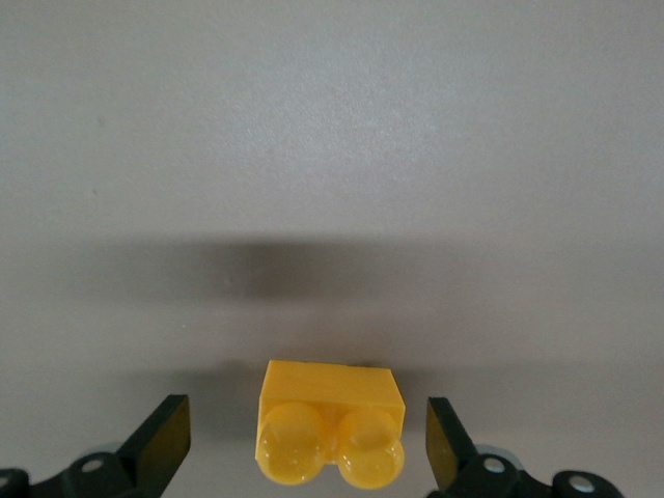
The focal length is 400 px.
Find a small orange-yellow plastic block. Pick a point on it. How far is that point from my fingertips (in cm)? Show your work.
Where the fingertips would meet: at (309, 405), depth ≈ 16.4 cm
Small orange-yellow plastic block: at (324, 412), depth ≈ 16.7 cm
Forward = object depth − fingertip depth = 16.7 − 16.4 = 0.3 cm
Right of the fingertips ≈ 0.6 cm
Down from the fingertips ≈ 0.4 cm
Distance = √(forward² + right² + down²) = √(0.3² + 0.6² + 0.4²) = 0.8 cm
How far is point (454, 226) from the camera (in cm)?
19.6
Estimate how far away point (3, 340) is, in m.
0.19
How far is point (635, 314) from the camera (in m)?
0.21
